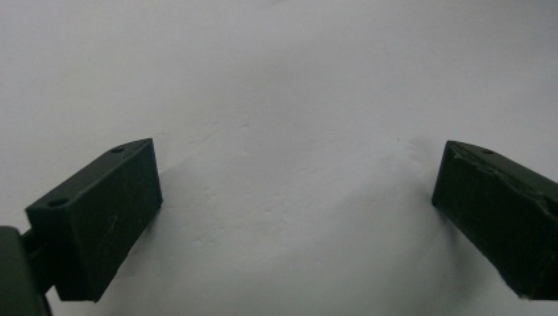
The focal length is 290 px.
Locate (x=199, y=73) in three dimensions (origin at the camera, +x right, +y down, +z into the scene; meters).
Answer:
(-0.033, -0.035, 0.119)

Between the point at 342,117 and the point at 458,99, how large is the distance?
0.162ft

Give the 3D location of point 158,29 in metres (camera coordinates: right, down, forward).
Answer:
(-0.054, -0.058, 0.127)

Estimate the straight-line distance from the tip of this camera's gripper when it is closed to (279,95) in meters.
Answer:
0.022

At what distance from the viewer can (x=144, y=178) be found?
3.12 inches

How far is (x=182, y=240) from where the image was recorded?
0.094 meters

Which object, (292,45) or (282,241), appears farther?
(292,45)

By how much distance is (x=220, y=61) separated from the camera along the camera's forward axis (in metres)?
0.121

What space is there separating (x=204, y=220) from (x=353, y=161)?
57mm

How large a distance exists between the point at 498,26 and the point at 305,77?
95mm

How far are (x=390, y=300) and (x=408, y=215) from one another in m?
0.028

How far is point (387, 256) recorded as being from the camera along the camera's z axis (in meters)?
0.093

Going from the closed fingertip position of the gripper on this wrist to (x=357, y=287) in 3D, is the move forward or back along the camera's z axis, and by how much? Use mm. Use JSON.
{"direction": "back", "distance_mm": 18}

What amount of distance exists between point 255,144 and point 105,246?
0.193 ft

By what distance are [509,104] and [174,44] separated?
143 millimetres

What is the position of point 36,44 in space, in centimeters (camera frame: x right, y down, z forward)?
(-10.6, -5.0, 12.3)

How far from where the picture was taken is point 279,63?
121 mm

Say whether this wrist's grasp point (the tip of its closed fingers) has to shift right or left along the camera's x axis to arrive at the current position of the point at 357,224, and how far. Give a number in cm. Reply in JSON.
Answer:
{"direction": "right", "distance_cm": 2.2}

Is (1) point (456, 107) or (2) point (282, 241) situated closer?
(2) point (282, 241)

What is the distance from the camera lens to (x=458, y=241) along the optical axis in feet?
0.311

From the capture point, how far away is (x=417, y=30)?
13.0cm

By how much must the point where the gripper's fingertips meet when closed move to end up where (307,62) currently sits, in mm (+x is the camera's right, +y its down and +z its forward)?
(7, -36, 14)

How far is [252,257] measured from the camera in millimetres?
92

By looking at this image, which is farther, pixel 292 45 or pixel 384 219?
pixel 292 45

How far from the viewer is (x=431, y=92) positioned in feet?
0.383
